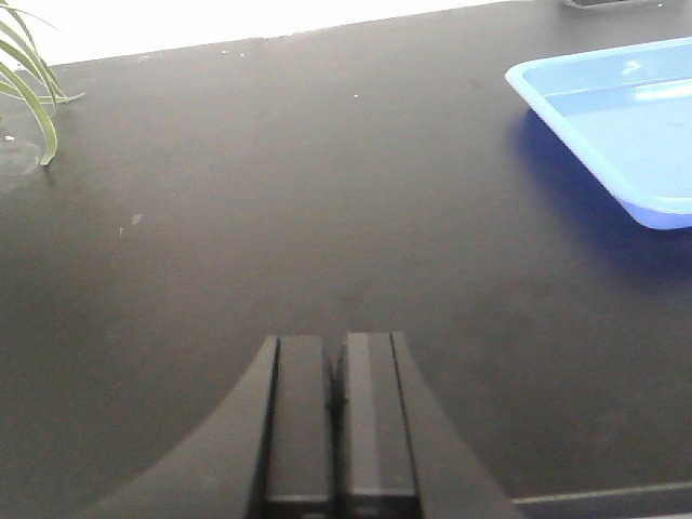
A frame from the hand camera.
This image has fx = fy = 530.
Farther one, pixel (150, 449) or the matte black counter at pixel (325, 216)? matte black counter at pixel (325, 216)
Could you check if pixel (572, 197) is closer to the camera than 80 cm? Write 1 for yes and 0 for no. 1
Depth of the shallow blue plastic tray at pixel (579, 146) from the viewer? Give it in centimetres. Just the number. 36.9
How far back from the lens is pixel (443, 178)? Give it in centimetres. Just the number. 41.3
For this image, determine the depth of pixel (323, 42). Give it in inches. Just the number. 29.4
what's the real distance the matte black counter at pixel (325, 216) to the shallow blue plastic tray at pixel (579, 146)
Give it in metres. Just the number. 0.182
